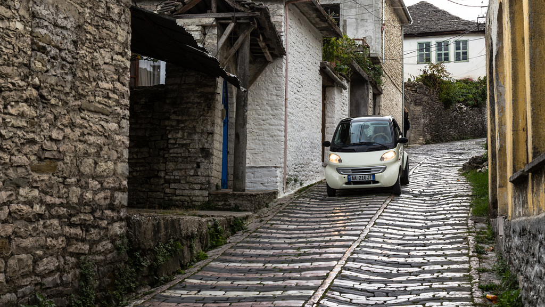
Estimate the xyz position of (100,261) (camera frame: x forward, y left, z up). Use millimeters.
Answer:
(5852, 1850, -1161)

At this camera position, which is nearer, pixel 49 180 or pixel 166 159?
pixel 49 180

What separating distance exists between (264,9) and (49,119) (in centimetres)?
658

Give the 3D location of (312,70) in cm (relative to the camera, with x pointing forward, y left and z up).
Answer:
(1620, -120, 249)

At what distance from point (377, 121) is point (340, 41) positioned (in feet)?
22.9

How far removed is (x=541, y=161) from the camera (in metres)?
4.07

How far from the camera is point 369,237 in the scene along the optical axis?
8586mm

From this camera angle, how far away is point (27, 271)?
4.82 metres

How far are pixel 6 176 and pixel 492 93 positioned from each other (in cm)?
755

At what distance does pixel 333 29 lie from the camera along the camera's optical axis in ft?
54.1

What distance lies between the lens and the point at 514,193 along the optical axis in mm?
5867

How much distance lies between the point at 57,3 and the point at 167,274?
3.51 meters

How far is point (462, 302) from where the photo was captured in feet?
17.9

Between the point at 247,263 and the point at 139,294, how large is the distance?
1750mm

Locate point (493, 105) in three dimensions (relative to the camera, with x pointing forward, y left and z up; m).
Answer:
(8.92, -3.63, 0.79)

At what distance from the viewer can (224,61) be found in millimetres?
10922

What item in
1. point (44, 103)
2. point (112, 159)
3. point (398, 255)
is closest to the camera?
point (44, 103)

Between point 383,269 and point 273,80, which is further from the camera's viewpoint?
point 273,80

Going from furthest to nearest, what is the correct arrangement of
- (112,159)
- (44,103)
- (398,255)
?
1. (398,255)
2. (112,159)
3. (44,103)

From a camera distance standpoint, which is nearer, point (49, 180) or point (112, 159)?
point (49, 180)

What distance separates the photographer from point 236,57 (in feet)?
41.5

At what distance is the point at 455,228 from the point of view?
29.5ft

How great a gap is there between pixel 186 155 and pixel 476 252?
19.5 feet
